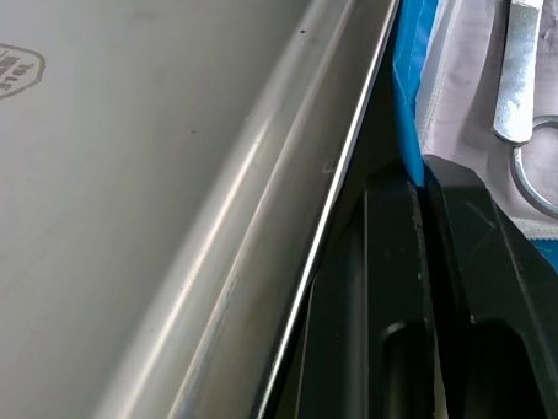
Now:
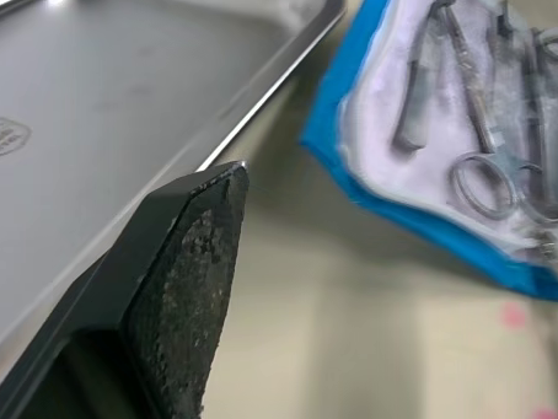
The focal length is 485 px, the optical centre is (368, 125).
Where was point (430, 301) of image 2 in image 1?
out of view
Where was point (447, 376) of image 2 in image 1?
out of view
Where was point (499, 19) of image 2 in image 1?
out of view
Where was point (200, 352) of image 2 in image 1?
on the gripper
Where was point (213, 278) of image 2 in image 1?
on the gripper
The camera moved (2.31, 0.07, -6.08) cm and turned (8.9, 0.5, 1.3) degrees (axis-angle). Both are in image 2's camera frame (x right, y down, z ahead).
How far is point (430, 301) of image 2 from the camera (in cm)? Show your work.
In image 1: out of view, so can't triangulate
Depth ≈ 15.2 cm
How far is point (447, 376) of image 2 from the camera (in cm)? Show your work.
In image 1: out of view, so can't triangulate
Depth ≈ 13.6 cm
